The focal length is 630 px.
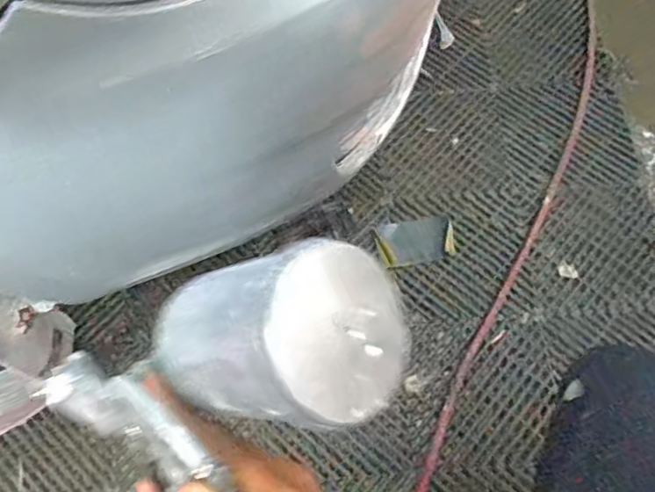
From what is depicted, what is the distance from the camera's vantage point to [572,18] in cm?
110.5

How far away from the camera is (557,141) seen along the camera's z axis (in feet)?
3.309

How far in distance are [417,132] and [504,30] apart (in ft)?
0.885

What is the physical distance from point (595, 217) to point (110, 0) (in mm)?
807

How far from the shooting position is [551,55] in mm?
1073

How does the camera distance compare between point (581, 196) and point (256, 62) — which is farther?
point (581, 196)

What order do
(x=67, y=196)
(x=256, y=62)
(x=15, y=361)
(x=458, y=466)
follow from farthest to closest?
(x=458, y=466) → (x=15, y=361) → (x=67, y=196) → (x=256, y=62)

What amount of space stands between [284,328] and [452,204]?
767 millimetres

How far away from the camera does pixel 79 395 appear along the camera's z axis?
0.325 metres

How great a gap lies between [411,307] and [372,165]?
9.83 inches

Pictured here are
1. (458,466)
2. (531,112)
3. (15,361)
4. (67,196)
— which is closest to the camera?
(67,196)

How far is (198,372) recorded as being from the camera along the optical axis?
28.8 cm

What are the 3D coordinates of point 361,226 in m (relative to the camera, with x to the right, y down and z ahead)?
(0.052, -0.031, 0.970)

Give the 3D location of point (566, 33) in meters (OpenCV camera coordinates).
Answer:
(0.416, -0.369, 1.093)

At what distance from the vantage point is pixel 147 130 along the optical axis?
519 millimetres

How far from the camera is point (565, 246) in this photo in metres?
0.951

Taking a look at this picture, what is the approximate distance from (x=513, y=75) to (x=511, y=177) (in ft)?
0.650

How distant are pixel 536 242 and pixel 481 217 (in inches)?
3.54

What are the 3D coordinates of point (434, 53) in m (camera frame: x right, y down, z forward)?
(0.184, -0.332, 1.081)

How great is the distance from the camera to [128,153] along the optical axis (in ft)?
1.734

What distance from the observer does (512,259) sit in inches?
36.91

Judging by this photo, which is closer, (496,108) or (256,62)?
(256,62)

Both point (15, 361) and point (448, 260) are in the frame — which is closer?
point (15, 361)
